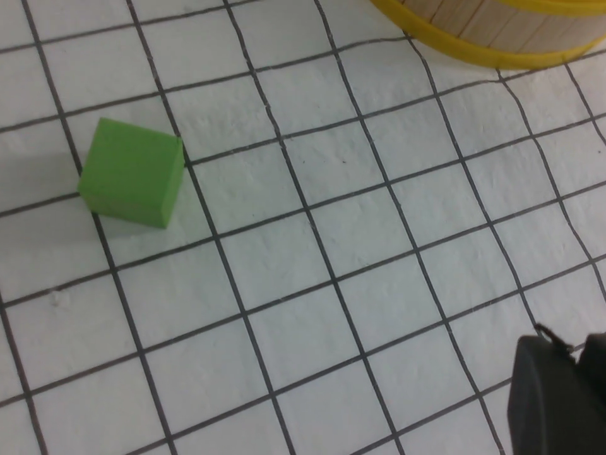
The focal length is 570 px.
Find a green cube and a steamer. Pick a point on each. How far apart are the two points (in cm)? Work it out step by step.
Green cube: at (131, 172), depth ≈ 24.0 cm
Steamer: at (507, 38), depth ≈ 31.2 cm
Gap in the image plane ≈ 19.5 cm
Depth gap = 31.2 - 24.0 = 7.2 cm
Straight-line distance = √(gap in the image plane² + depth gap²) = √(19.5² + 7.2²) = 20.8 cm
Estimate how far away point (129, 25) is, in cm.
29.8
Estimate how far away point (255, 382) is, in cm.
26.8
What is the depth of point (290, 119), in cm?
30.4
